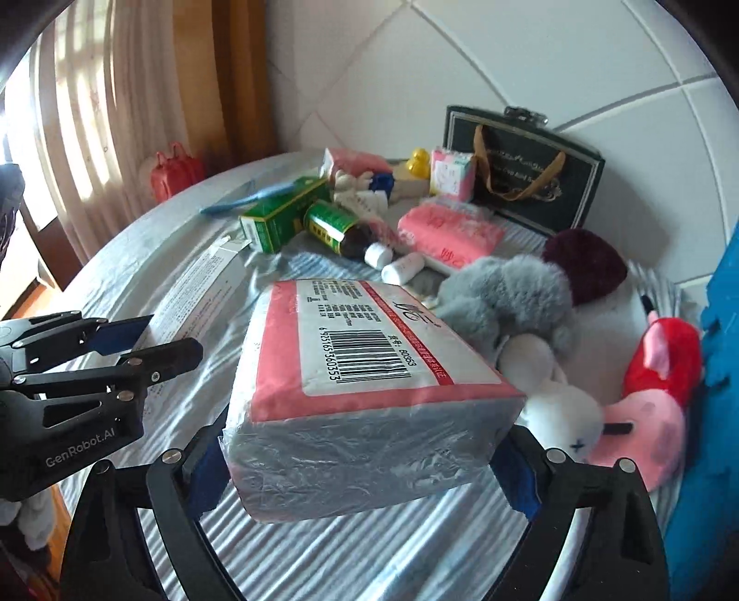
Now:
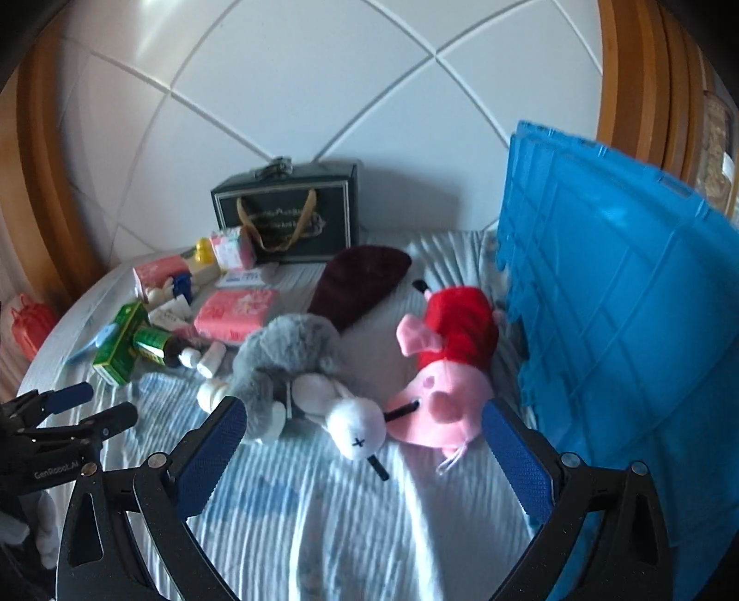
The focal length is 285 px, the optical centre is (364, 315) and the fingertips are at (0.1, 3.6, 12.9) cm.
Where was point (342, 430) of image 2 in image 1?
[558, 423]
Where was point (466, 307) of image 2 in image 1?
[692, 348]
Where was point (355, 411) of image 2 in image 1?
[582, 405]
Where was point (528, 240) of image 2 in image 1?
out of view
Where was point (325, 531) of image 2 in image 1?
[460, 538]
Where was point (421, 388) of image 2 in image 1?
[638, 412]
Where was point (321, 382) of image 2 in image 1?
[548, 353]
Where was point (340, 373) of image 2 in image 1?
[566, 353]
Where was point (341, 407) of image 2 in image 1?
[562, 393]
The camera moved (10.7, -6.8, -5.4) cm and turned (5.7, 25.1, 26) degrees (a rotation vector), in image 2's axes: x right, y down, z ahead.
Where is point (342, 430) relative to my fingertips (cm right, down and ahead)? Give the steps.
In image 1: (558, 423)
Lens distortion: too large to triangulate
Depth: about 25.0 cm
Right of the camera: about -2.0 cm
Down from the camera: about 10.7 cm
From the fingertips = (right, down, depth) - fingertips = (-2.0, 10.7, 25.0) - (0.1, 3.6, 12.9) = (-2.1, 7.1, 12.1) cm
Between the fingers? no
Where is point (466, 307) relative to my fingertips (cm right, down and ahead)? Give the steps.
In image 1: (692, 348)
Lens distortion: too large to triangulate
Depth: about 31.6 cm
Right of the camera: about 11.9 cm
Down from the camera: about -0.9 cm
From the fingertips = (right, down, depth) - fingertips = (11.9, -0.9, 31.6) - (0.1, 3.6, 12.9) = (11.8, -4.5, 18.7) cm
Between the fingers? no
